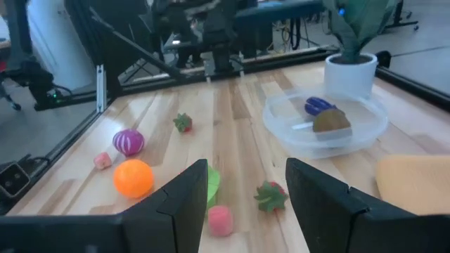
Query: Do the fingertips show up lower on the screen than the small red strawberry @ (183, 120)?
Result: Yes.
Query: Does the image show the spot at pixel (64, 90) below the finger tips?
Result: No.
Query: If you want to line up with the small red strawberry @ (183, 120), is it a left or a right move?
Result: Left.
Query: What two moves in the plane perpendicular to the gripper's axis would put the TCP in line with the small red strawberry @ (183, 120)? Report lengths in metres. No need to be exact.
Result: Left: 0.10 m; down: 0.09 m.
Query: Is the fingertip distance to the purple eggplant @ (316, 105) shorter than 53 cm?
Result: Yes.
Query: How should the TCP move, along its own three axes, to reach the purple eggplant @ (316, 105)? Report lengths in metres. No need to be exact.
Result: Right: 0.15 m; down: 0.05 m; forward: 0.30 m.
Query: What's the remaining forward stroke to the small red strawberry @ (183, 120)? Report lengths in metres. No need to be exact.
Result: About 0.34 m.
